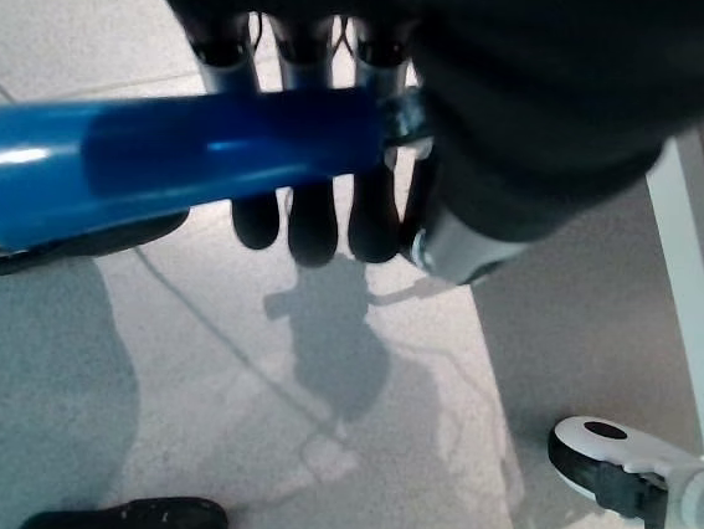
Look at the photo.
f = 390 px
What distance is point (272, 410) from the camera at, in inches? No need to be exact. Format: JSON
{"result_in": 17}

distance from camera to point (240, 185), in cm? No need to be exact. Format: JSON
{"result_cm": 9}

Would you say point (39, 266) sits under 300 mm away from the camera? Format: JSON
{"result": false}

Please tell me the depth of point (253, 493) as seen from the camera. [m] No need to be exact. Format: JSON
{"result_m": 0.41}

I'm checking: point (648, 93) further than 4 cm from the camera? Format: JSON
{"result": true}

